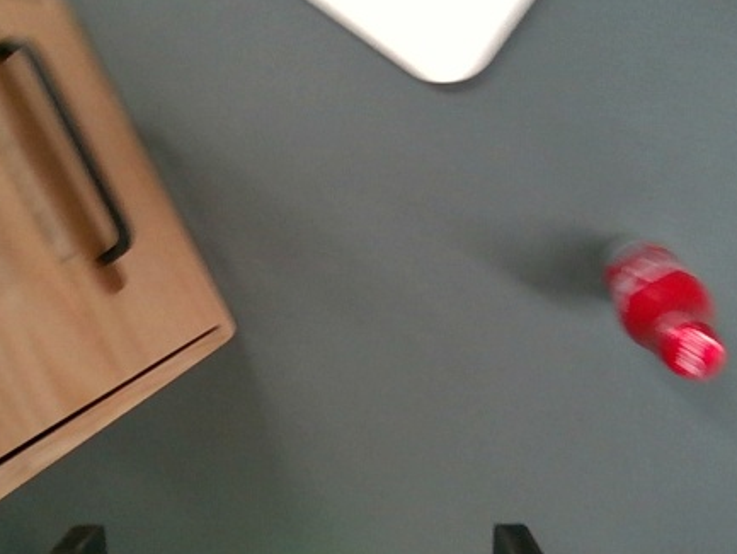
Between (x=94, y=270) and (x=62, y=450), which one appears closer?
(x=62, y=450)

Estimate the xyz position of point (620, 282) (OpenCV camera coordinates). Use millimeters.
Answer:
(169, 4, 451)

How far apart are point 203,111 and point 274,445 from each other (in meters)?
0.32

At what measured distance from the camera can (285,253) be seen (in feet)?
1.88

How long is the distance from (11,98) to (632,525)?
59.4 centimetres

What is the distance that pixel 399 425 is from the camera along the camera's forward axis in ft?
1.93

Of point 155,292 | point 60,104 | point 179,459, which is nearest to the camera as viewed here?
point 60,104

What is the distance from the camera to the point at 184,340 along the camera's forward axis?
52.0 cm

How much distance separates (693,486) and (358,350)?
29.9cm

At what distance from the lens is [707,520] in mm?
545

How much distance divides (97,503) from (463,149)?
0.54 metres

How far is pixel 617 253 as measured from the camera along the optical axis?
0.51 m

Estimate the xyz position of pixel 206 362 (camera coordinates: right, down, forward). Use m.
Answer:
(-0.155, 0.082, 0.620)

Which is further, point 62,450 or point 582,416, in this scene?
point 582,416

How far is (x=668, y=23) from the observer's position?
0.47 metres

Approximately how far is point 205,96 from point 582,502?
475mm

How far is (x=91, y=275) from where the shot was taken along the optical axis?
451mm

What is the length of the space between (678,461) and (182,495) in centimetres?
47.1

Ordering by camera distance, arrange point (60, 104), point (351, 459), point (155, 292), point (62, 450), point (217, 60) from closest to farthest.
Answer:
point (62, 450) → point (60, 104) → point (155, 292) → point (217, 60) → point (351, 459)

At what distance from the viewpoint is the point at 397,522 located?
2.013 ft

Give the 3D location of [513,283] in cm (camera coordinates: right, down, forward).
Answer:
(11.6, 0.6, 53.6)

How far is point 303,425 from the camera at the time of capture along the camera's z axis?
0.61 metres

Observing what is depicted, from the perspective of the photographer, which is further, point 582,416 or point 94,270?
point 582,416
